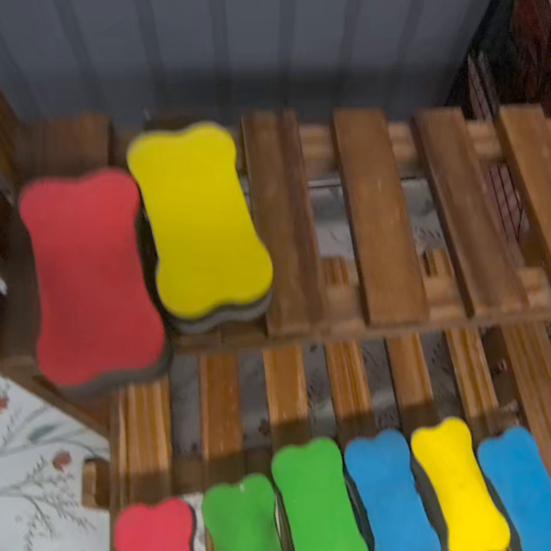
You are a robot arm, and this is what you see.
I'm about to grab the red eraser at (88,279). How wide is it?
31 millimeters

